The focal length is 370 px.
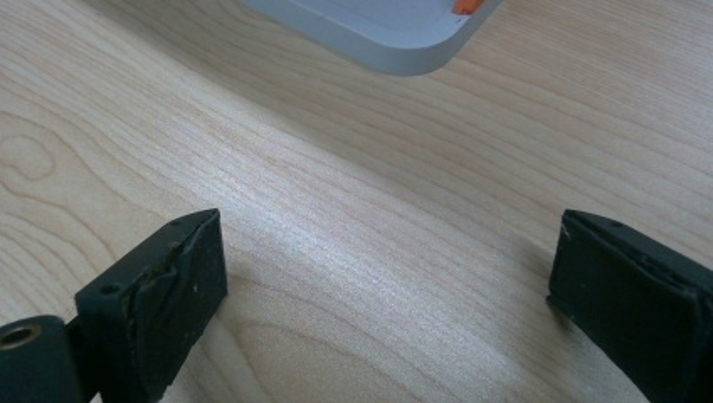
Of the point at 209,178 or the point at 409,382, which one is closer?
the point at 409,382

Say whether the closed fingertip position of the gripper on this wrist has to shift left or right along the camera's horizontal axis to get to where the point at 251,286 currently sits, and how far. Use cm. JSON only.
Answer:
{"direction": "left", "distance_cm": 3.7}

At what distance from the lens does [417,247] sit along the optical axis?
103 mm

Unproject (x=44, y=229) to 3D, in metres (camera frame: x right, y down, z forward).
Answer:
(-0.091, 0.008, 0.106)

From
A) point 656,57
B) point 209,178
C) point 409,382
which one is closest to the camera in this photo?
point 409,382

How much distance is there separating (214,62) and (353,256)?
9.3cm

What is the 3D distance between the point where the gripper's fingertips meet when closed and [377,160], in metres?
0.020

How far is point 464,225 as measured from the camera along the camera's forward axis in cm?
10.6

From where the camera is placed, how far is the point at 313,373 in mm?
88

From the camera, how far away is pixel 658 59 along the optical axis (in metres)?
0.137

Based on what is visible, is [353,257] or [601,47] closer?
[353,257]

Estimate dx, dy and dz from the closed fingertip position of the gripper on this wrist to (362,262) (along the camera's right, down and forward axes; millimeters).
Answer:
(-7, 11, -11)

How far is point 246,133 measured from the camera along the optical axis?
122 millimetres

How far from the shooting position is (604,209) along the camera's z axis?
0.109 metres

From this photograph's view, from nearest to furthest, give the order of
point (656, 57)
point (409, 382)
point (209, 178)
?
point (409, 382), point (209, 178), point (656, 57)

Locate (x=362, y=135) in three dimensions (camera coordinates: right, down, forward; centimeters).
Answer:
(0.2, -2.2, 12.2)

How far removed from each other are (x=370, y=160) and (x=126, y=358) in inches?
3.24

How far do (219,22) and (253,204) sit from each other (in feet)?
0.286

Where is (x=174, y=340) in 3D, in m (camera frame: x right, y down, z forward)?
(-0.033, 0.025, 0.065)

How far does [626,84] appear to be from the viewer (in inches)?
5.18

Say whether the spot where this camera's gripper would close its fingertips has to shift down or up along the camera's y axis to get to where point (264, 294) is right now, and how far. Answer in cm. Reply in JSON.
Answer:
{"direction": "down", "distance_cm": 1.8}

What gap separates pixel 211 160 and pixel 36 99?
0.073 meters

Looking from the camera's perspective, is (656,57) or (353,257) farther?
(656,57)

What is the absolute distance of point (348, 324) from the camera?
94 mm

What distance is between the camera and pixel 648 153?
0.386ft

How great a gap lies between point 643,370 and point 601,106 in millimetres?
96
